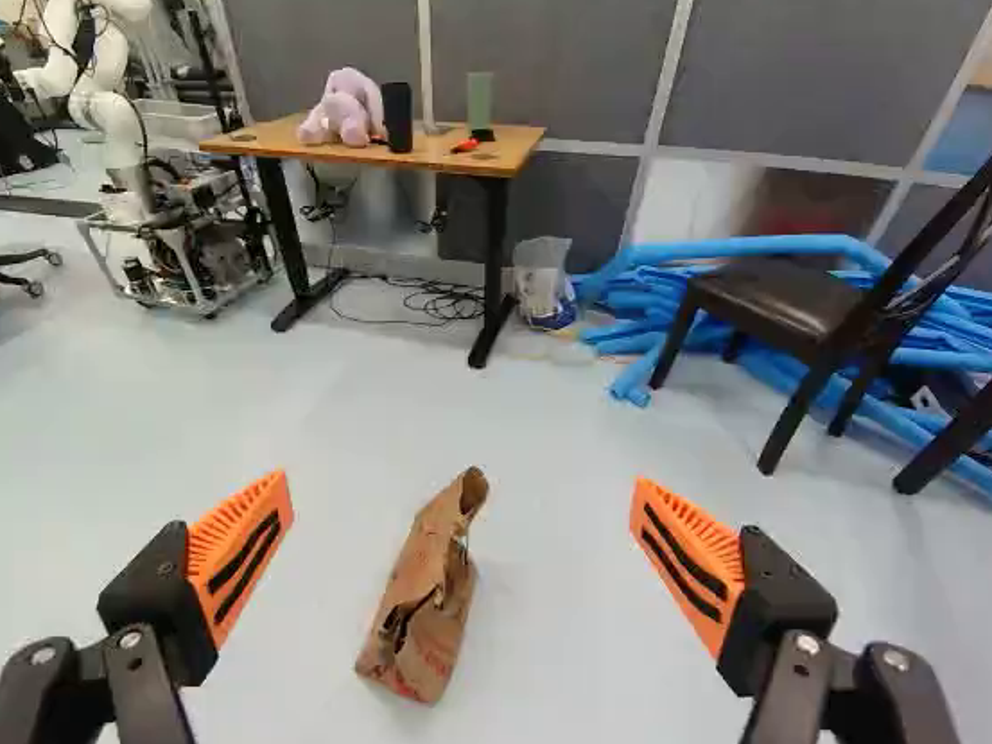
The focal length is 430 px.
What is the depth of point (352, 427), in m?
1.399
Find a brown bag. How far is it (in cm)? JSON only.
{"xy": [409, 655], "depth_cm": 69.8}
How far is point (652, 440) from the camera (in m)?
1.373
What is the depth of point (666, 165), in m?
1.562
